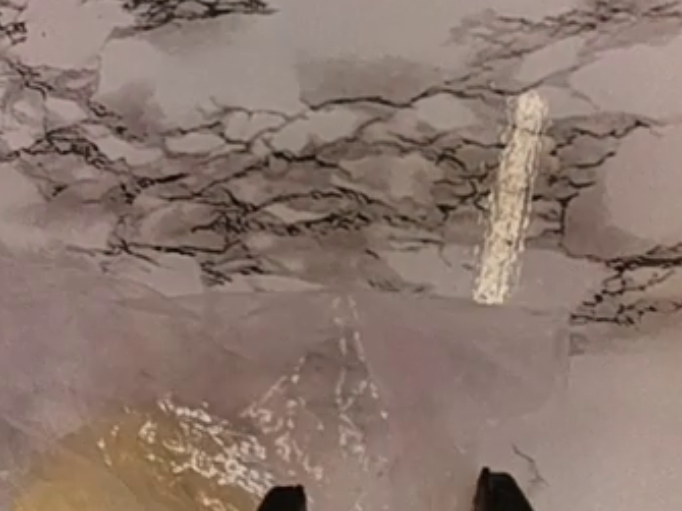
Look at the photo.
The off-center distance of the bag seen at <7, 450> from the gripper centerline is 150 mm to the left.
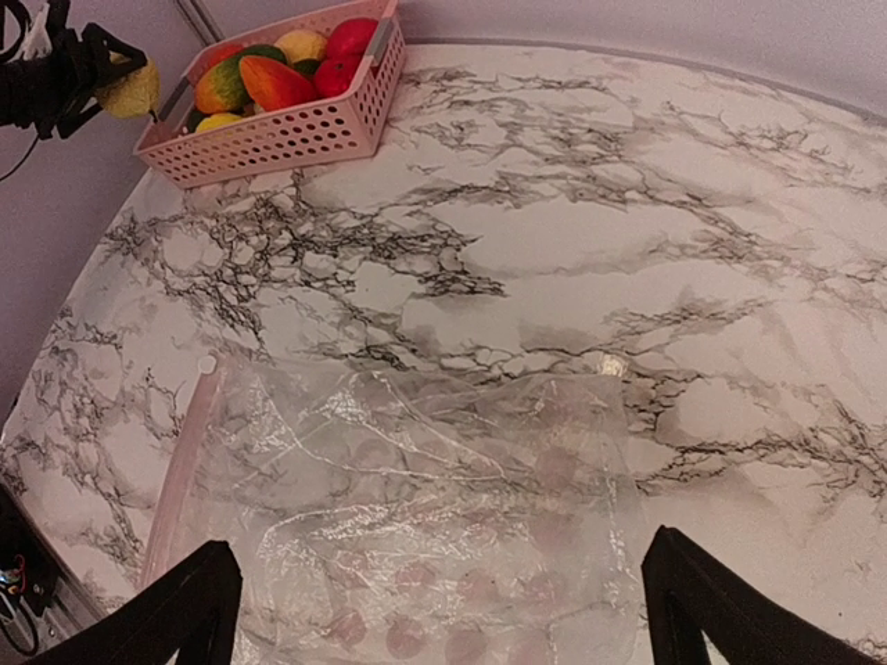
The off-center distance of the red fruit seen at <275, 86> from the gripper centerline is 149 mm to the left.
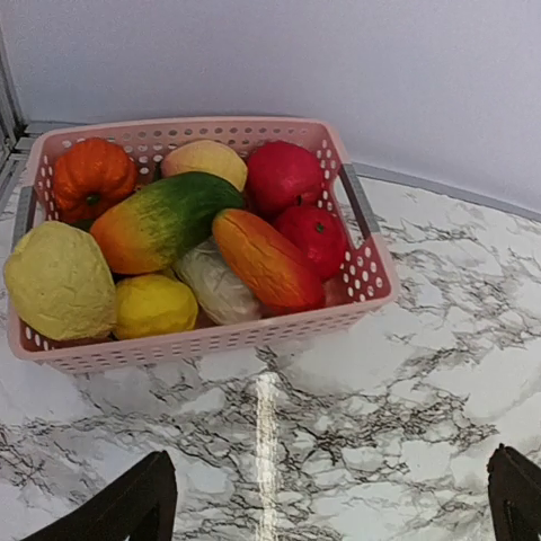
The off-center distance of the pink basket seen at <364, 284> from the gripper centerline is 30 mm to the right.
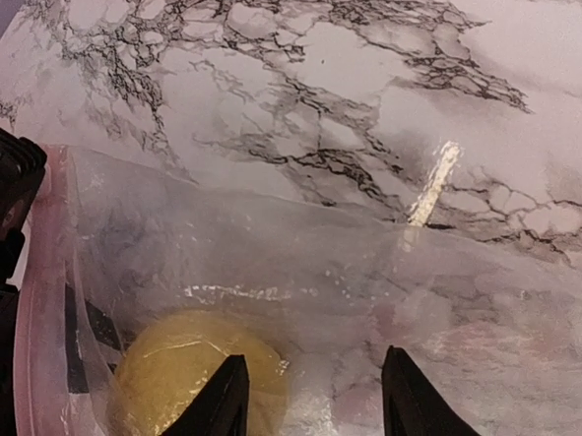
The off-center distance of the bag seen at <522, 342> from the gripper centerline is 96 mm to the right.
